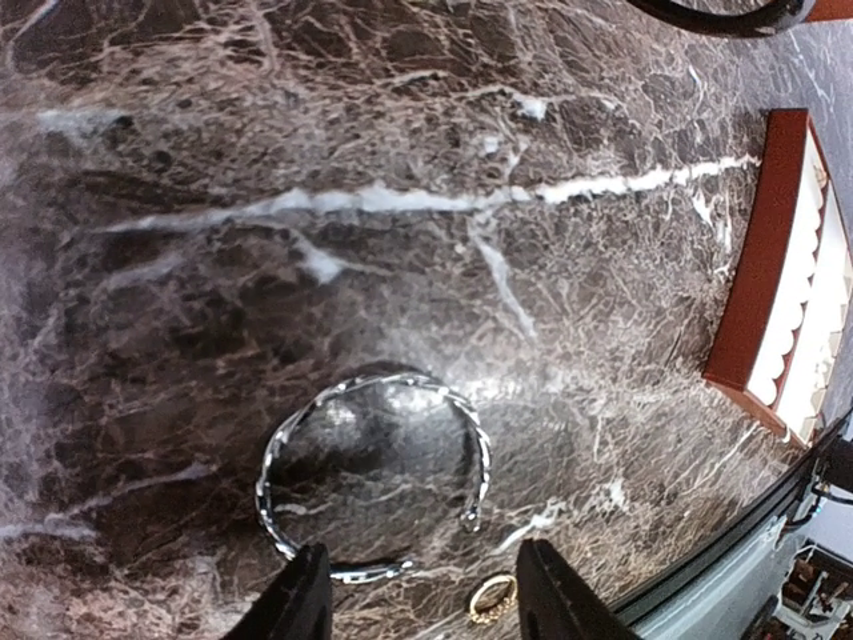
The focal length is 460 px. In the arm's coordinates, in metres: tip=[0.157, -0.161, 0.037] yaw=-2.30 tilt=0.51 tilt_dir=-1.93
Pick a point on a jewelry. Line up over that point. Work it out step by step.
Jewelry: pixel (360, 574)
Where the gripper would land: (376, 501)
Gap right in the picture ≈ -0.007 m
Gap up in the picture ≈ -0.025 m
Picture right, in the arm's axes = (cos(yaw), sin(yaw)) = (cos(-2.30), sin(-2.30)) = (-0.666, -0.746)
Picture up, in the arm's axes = (-sin(yaw), cos(yaw)) = (0.746, -0.666)
Move = gap right × picture right + gap up × picture up = -0.007 × (-0.666, -0.746) + (-0.025) × (0.746, -0.666) = (-0.014, 0.022) m
Target = tip + move = (0.157, -0.161) + (-0.014, 0.022) = (0.143, -0.139) m
Length of the move = √((-0.014)² + 0.022²) = 0.026 m
Lined up to begin with (within 0.02 m)? 0.026 ≥ 0.02, so no
